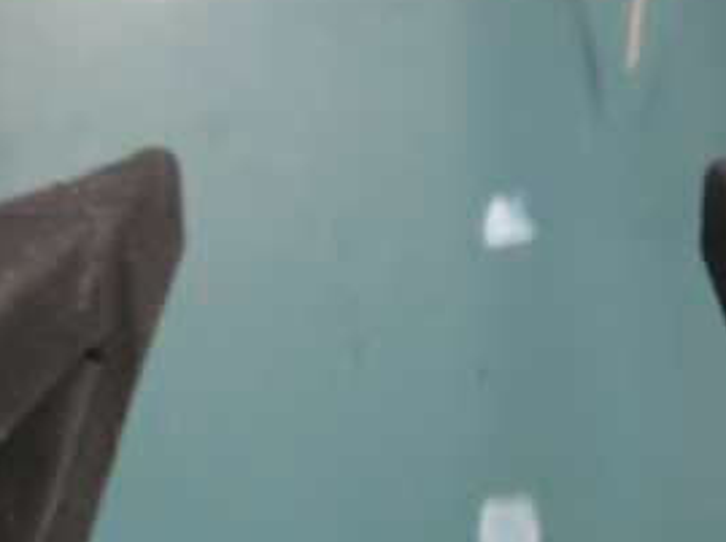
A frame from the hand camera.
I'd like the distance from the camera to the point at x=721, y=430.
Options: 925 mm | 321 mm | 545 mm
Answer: 321 mm
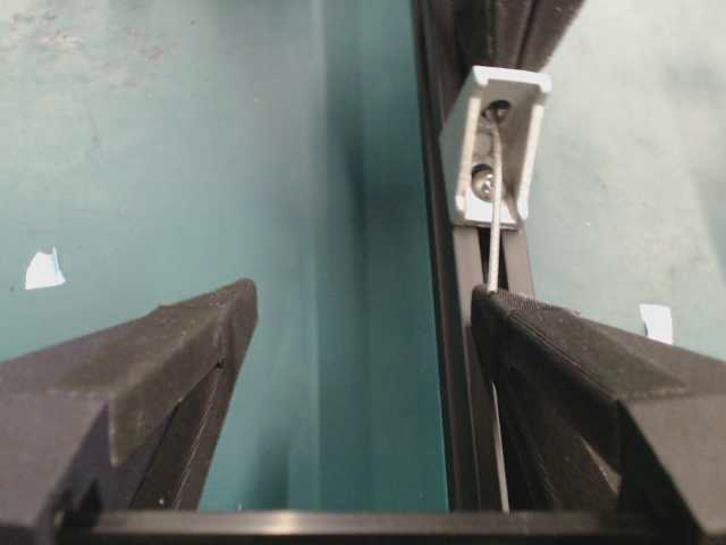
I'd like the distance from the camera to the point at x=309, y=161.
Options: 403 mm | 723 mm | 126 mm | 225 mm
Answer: 225 mm
